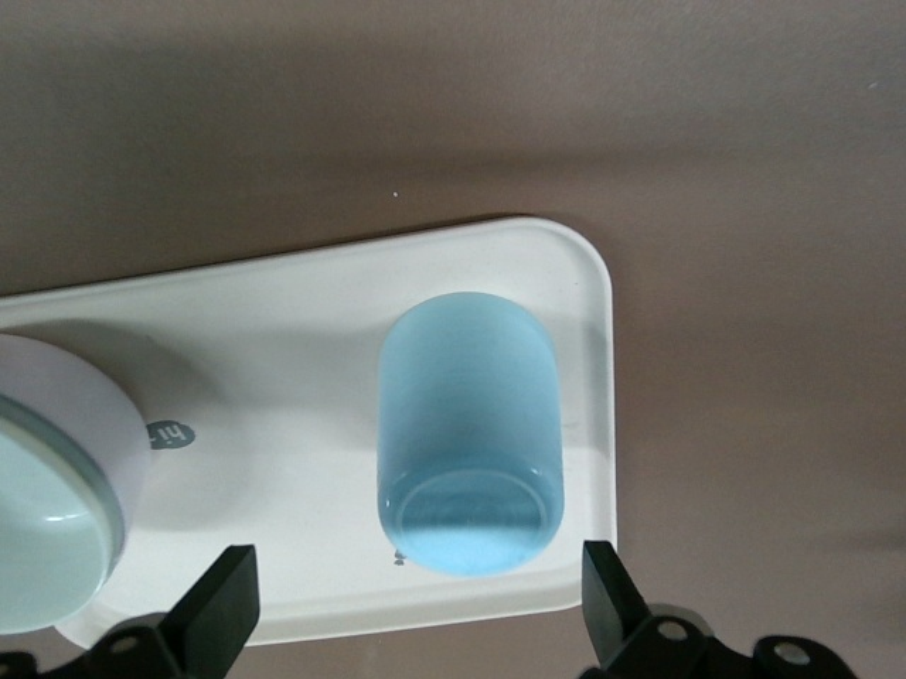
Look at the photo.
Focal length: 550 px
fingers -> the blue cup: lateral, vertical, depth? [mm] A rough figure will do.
14 to the right, 35 up, 7 back
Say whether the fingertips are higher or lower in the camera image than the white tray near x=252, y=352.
lower
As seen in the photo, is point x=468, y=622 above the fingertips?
no
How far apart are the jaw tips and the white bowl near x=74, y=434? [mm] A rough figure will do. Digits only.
135
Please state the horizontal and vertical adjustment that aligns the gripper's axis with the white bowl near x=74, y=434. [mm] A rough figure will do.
128 to the left, 27 up
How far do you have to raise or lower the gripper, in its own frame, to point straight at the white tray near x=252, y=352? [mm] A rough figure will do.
53 up
